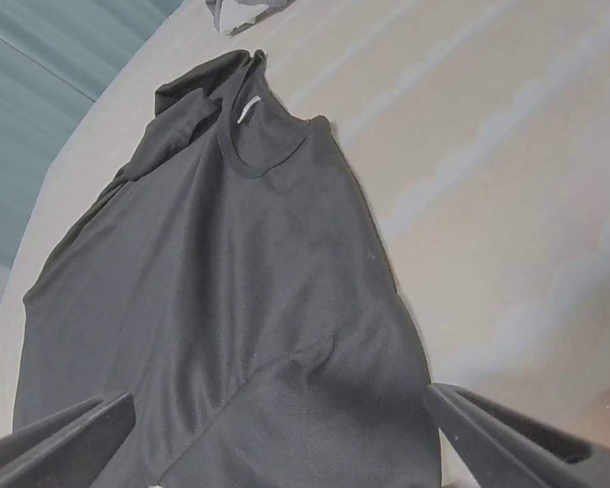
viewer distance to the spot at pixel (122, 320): 263 mm
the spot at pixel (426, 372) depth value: 123 mm
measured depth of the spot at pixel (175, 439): 178 mm
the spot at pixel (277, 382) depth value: 154 mm
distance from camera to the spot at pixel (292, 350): 158 mm
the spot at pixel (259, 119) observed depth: 258 mm
